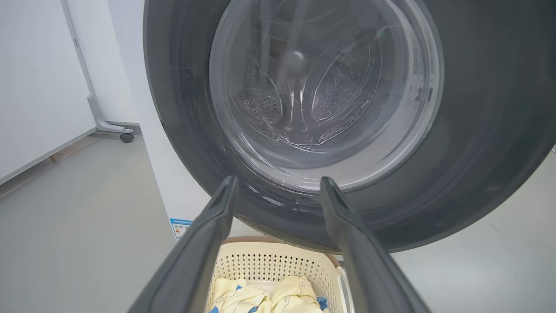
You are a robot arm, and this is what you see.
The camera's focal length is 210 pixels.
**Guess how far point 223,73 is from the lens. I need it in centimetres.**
32.3 cm

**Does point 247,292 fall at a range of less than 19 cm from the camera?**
nope

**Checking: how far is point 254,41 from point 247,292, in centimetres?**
48.1 cm

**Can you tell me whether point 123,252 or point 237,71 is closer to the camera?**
point 237,71

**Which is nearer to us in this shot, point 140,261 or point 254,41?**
point 254,41

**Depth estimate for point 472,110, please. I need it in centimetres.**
26.2 cm

